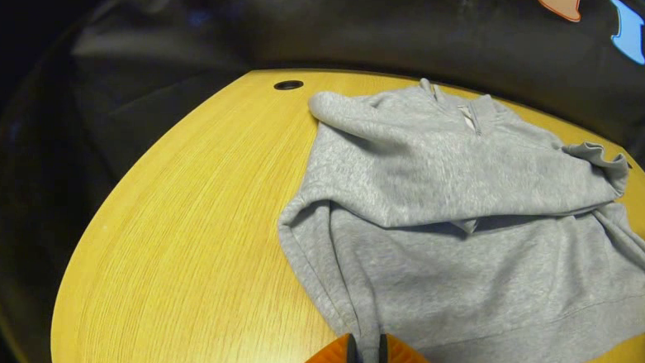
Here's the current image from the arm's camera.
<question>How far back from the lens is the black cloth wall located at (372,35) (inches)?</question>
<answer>16.3 inches</answer>
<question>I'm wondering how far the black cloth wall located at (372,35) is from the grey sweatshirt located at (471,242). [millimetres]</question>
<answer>436 millimetres</answer>
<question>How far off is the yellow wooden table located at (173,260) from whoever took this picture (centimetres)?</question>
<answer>18.6 centimetres</answer>
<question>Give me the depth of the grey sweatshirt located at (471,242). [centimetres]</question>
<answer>17.5 centimetres</answer>
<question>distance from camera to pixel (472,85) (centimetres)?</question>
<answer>44.9 centimetres</answer>
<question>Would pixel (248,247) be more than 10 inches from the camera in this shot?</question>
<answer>no</answer>
